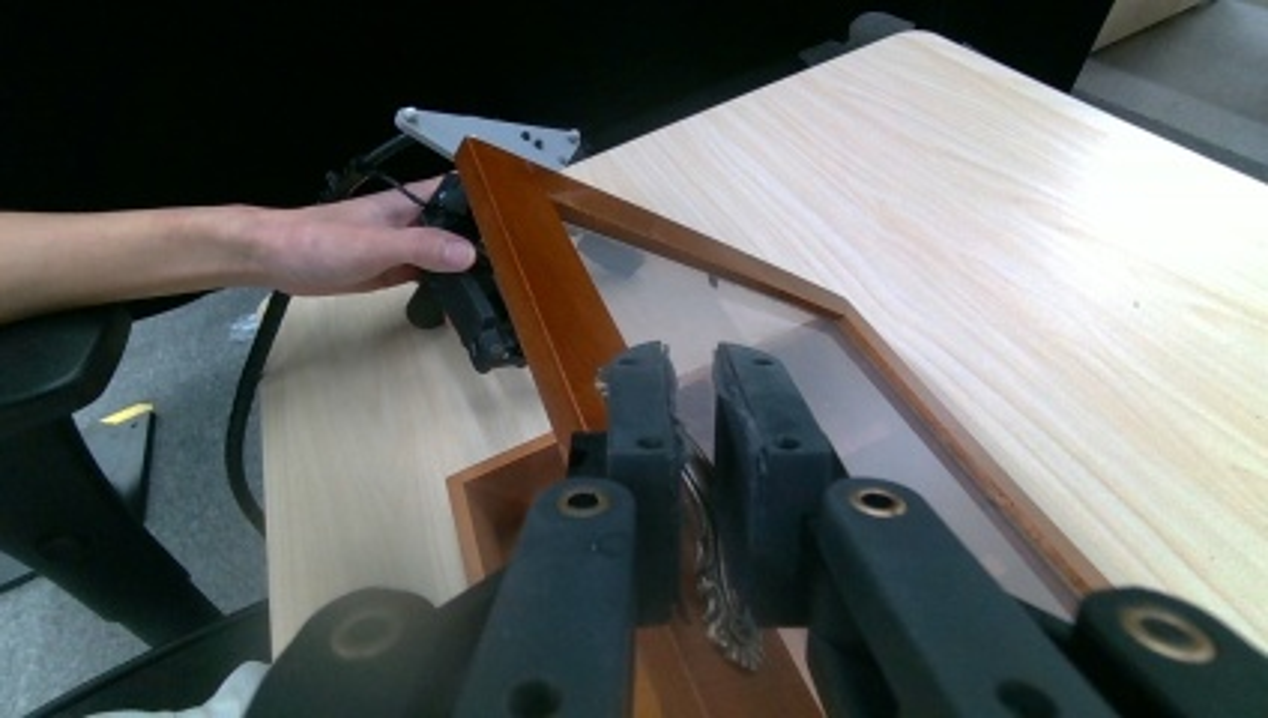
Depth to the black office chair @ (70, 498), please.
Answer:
~39.8 cm
